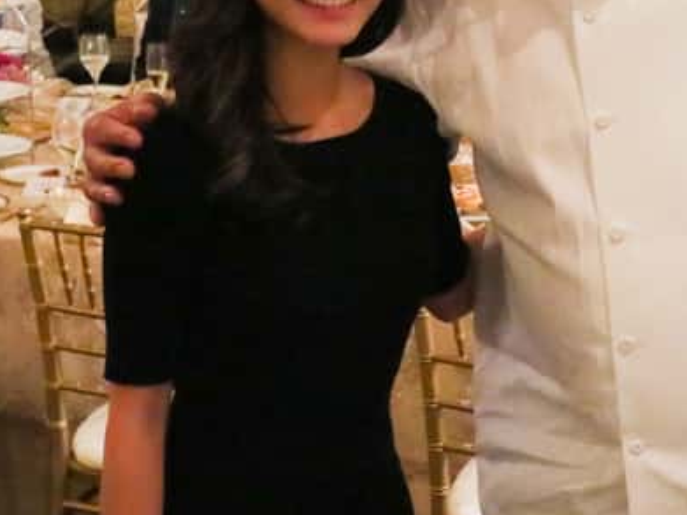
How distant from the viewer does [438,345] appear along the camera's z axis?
2871 mm

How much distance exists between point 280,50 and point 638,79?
1.12 feet

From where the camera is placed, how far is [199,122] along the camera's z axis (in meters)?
1.59

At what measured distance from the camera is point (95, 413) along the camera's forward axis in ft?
10.4

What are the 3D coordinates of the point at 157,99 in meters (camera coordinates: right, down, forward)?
(-0.17, -0.15, 1.64)

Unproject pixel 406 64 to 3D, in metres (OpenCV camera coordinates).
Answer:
(0.06, -0.19, 1.72)

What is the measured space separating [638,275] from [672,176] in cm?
10

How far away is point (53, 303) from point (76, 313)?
0.16 metres

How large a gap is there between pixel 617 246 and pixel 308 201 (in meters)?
0.29

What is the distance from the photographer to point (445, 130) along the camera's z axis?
1745 millimetres

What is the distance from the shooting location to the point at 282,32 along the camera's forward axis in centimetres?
164

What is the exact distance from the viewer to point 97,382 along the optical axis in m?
3.17

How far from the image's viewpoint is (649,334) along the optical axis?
5.23 feet

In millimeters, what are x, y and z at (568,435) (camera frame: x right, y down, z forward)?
(219, 173, 1683)

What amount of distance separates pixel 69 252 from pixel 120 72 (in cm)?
512

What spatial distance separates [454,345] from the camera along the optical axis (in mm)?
2847

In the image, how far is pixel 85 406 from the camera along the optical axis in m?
3.30
